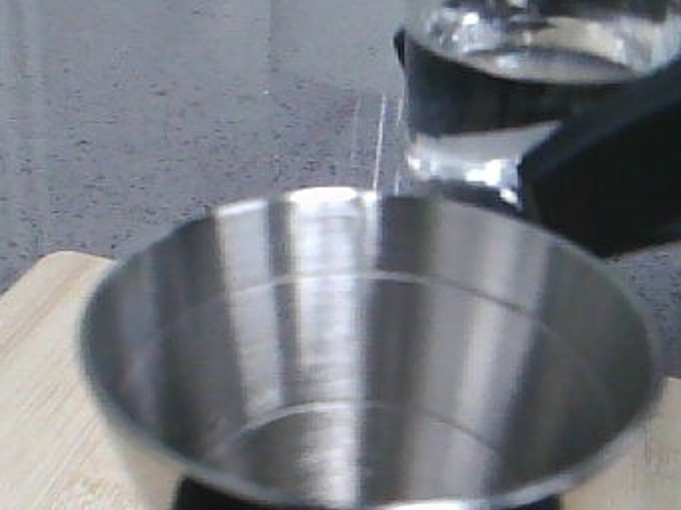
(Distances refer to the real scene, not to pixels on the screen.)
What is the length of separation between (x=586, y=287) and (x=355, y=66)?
0.510 meters

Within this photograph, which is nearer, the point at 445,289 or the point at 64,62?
the point at 445,289

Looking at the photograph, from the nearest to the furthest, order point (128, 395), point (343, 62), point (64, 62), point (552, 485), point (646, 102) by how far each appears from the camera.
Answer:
1. point (552, 485)
2. point (128, 395)
3. point (646, 102)
4. point (64, 62)
5. point (343, 62)

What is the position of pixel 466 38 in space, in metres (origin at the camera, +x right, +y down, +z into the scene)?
(0.020, -0.033, 0.152)

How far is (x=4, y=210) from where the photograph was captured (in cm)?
39.4

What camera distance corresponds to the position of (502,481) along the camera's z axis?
104 millimetres

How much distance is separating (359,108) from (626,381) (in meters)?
0.454

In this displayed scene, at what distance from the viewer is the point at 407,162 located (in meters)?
0.175

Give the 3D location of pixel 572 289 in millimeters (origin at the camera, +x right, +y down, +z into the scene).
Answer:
(23, 3, 95)

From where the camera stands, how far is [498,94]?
15.5 cm

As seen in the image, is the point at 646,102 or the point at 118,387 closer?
the point at 118,387

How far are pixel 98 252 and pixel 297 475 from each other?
28.0cm

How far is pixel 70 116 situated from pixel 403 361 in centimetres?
40.5

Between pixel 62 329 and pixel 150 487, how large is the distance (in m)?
0.233

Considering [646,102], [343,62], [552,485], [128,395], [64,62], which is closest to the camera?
[552,485]

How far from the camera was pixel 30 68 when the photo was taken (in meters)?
0.528

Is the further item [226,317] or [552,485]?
[226,317]

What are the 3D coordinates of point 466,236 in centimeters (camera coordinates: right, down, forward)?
(1.3, -0.2, 10.2)

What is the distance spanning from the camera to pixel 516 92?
0.503ft

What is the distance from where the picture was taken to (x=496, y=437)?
104mm

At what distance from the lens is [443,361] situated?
4.19 inches

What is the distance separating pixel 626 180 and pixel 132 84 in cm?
41.3

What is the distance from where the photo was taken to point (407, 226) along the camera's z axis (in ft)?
0.341
